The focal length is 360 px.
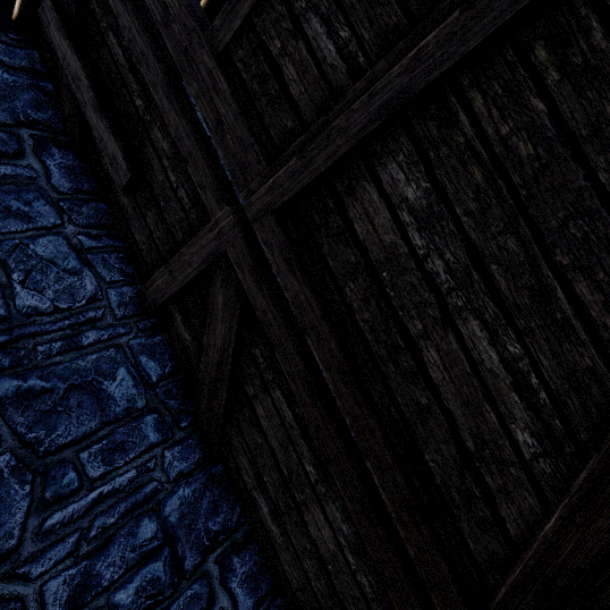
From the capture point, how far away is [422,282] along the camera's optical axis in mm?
1778

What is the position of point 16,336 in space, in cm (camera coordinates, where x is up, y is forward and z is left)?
(-20, 225, 189)

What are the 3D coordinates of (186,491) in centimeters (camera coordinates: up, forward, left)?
(-140, 268, 90)

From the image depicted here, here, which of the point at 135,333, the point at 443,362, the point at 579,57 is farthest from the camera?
the point at 135,333

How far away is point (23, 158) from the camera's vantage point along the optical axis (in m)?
2.74

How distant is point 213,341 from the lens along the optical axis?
2.60 m

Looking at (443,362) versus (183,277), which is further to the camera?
(183,277)

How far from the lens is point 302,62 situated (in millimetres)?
1822

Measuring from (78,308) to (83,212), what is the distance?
0.89 meters

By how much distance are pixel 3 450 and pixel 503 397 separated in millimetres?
2690

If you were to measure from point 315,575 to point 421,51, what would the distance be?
3.21m

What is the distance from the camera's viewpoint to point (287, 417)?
2452 millimetres

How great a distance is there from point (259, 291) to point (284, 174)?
71 centimetres

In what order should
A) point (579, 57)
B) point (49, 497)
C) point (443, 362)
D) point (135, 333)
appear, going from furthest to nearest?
point (135, 333)
point (49, 497)
point (443, 362)
point (579, 57)

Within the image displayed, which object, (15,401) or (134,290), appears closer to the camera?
(15,401)

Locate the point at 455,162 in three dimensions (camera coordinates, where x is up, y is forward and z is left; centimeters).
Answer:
(61, 160, -64)

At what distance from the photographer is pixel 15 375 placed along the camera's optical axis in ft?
7.12

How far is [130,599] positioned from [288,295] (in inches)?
83.3

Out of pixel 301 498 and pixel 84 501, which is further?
pixel 301 498

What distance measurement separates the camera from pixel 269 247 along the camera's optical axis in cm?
212

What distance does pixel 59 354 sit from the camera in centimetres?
240

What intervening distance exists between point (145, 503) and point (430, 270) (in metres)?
2.39

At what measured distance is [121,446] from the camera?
2471 mm
